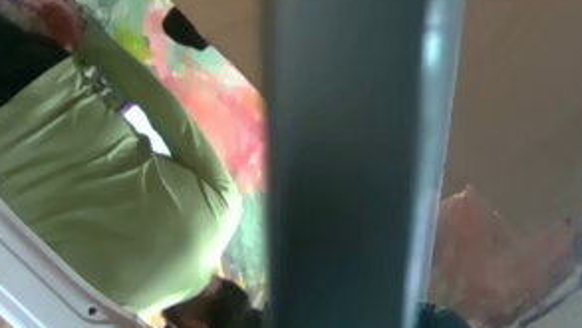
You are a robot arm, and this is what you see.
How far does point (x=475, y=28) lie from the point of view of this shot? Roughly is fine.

roughly 0.88 metres

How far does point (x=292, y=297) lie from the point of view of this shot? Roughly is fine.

roughly 0.06 metres

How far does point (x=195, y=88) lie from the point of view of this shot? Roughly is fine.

roughly 2.69 metres

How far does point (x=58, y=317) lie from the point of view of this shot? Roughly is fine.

roughly 0.46 metres

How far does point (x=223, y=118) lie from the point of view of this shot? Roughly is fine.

roughly 2.75 metres

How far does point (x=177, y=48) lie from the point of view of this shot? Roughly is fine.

roughly 2.60 metres

